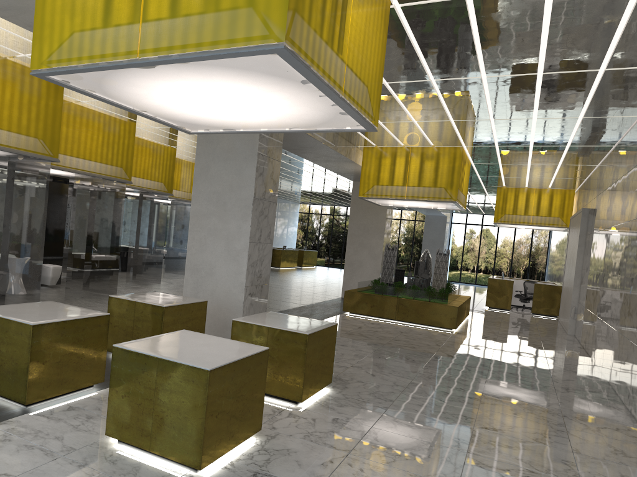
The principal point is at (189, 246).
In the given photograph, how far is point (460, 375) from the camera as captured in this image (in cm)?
1115

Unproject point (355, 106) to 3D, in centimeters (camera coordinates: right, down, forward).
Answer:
(198, -167, 630)

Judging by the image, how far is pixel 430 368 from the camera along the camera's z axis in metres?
11.5

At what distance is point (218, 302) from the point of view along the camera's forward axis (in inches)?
482

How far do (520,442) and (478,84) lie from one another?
265 inches

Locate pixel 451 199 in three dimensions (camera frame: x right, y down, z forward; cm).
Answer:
(831, -149, 1685)

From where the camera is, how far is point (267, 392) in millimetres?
8270

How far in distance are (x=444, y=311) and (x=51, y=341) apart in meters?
14.3

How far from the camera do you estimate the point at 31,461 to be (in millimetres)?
5493

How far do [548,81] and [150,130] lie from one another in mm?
12302

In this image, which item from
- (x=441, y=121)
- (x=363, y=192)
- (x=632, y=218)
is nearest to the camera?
(x=632, y=218)

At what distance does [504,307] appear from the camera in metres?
25.2

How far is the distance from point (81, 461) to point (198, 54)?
4.27 m

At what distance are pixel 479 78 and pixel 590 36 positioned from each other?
2345 millimetres

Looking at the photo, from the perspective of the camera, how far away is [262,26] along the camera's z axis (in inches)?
177

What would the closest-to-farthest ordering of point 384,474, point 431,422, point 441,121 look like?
point 384,474
point 431,422
point 441,121

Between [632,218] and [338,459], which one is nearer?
[338,459]

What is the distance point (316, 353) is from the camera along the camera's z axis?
838 cm

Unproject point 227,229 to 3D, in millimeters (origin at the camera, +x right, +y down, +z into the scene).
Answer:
(868, -392, 12151)

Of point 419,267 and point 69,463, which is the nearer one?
point 69,463

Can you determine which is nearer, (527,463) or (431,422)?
(527,463)

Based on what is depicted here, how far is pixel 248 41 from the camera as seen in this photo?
15.0 feet

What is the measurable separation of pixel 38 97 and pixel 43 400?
764 cm
